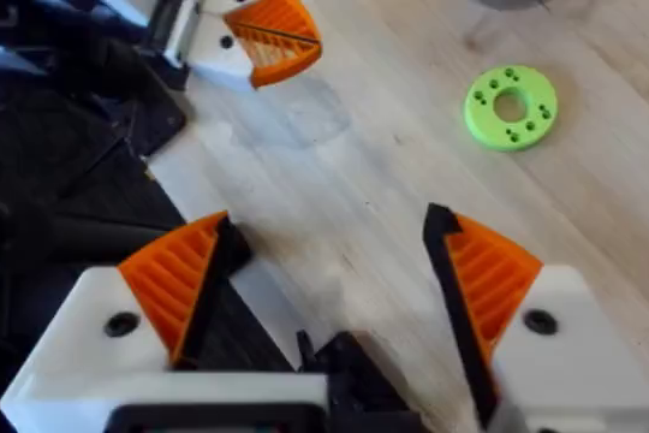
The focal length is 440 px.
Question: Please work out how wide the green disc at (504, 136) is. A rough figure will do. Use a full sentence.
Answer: Side to side, the width of the green disc at (504, 136) is about 9 cm.

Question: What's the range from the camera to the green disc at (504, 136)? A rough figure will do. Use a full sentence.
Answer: The camera sees the green disc at (504, 136) at a depth of 45 cm.

